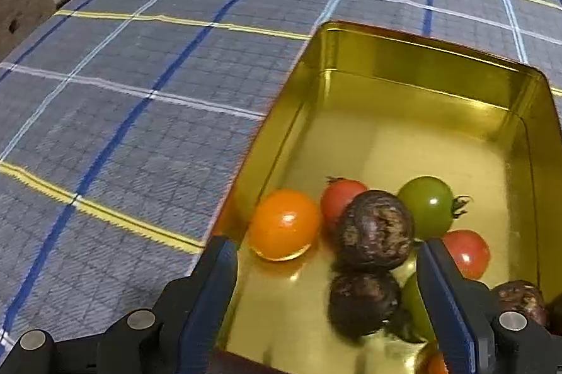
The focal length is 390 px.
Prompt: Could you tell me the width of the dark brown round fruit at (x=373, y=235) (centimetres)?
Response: In reality, the dark brown round fruit at (x=373, y=235) is 3.7 centimeters wide.

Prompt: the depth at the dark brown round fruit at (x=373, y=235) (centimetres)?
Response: The dark brown round fruit at (x=373, y=235) sits 17.1 centimeters from the camera.

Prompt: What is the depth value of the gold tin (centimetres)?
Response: Looking through the camera, the gold tin is about 28.5 centimeters away.

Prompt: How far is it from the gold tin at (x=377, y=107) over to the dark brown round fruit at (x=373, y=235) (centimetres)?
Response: The estimated distance from the dark brown round fruit at (x=373, y=235) to the gold tin at (x=377, y=107) is 13.4 centimeters.

